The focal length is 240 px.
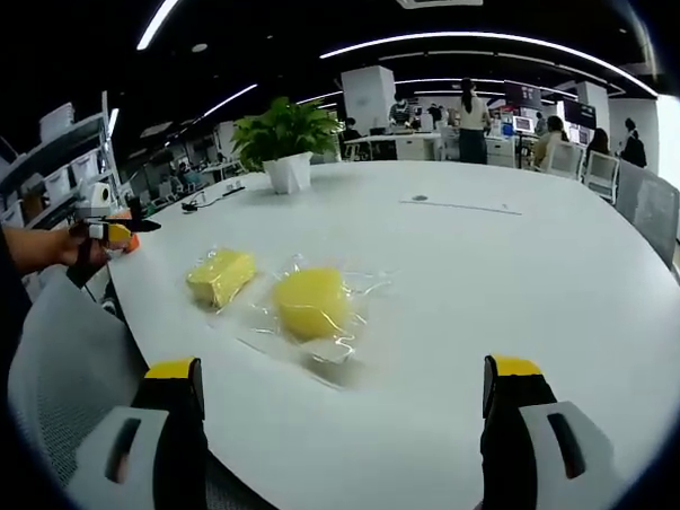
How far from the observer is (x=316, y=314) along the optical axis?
8.77 inches

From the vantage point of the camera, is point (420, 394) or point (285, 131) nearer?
point (420, 394)

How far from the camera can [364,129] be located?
4.831 metres

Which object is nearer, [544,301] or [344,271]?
[544,301]

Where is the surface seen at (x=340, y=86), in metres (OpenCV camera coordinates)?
(-0.015, -4.004, 4.615)

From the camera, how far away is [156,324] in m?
0.277

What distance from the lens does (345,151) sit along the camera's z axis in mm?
3755

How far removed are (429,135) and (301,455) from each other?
11.140 ft

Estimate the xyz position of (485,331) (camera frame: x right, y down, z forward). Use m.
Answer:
(0.143, 0.075, 0.195)

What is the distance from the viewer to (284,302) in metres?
0.237

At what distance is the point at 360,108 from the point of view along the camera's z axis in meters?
4.642

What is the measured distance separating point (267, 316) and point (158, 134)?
22.573 ft

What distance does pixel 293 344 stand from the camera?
0.748 ft

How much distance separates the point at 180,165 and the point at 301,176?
243.03 inches

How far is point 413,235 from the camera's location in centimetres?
39.0

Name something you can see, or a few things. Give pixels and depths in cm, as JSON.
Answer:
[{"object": "rounder block", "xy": [309, 301], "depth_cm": 22.9}, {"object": "squarish block", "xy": [219, 275], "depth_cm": 30.7}]

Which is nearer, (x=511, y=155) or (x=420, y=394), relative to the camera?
(x=420, y=394)

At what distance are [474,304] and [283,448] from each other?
9.19 inches
